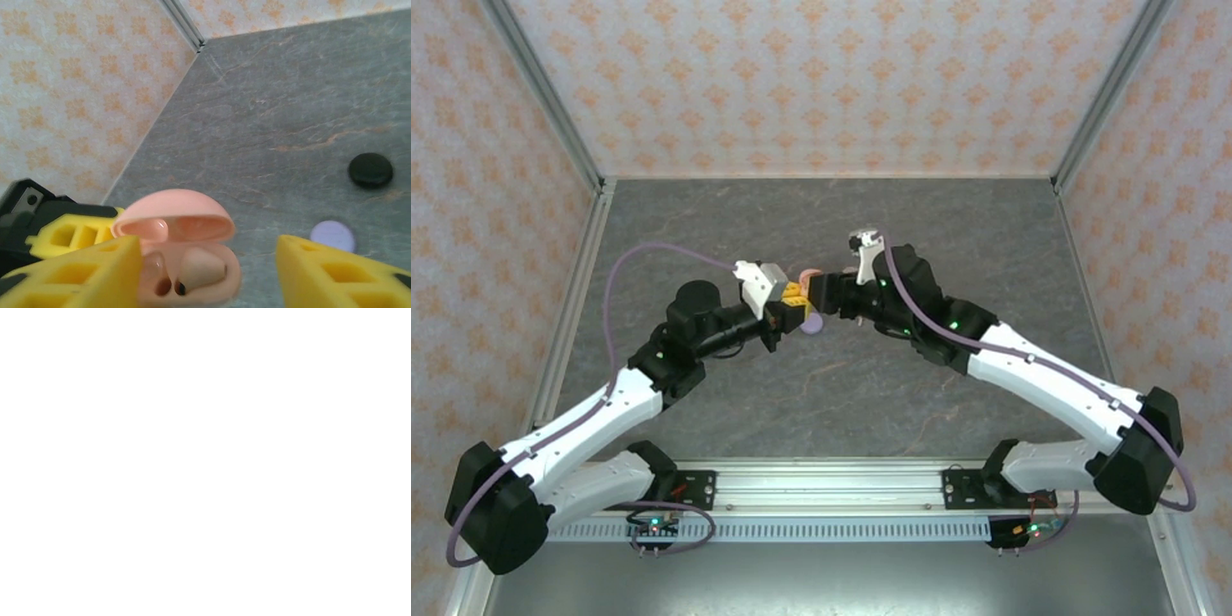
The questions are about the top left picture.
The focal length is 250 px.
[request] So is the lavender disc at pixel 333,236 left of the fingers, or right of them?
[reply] right
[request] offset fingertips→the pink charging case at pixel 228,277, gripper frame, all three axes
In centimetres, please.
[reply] 0.7 centimeters to the right / 0.8 centimeters down / 0.7 centimeters back
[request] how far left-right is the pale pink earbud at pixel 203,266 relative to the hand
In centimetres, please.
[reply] 0.2 centimeters to the left
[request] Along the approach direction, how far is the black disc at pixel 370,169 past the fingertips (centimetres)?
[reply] approx. 20.2 centimeters
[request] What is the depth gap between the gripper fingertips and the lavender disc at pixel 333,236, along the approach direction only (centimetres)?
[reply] approx. 15.4 centimeters
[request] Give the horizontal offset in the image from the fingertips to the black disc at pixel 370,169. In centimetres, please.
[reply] 20.3 centimeters to the right
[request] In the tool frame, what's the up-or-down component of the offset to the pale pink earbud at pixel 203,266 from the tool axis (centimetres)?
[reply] 0.2 centimeters down
